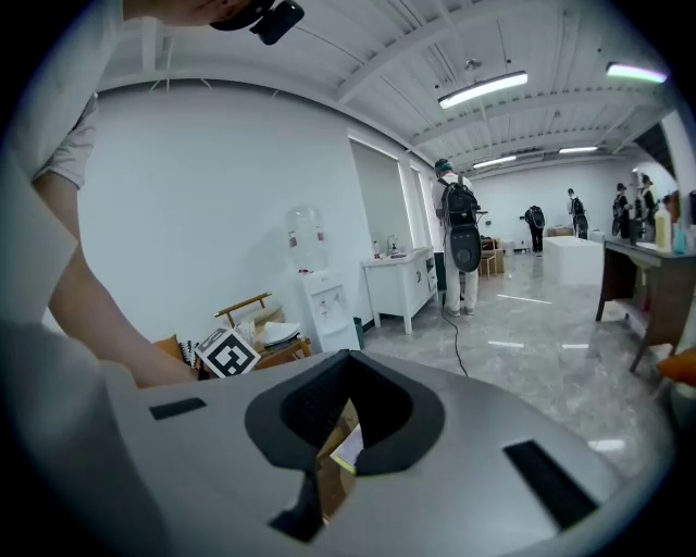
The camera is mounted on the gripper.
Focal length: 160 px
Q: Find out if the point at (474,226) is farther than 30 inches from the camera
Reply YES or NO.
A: YES.
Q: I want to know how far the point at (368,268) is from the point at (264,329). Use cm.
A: 136.2 centimetres.
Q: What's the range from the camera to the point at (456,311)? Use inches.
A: 66.5 inches.
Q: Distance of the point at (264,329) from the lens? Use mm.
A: 624 millimetres.
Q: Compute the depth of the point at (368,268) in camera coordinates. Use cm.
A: 183.6 centimetres.
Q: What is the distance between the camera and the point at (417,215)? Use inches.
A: 131.1 inches.
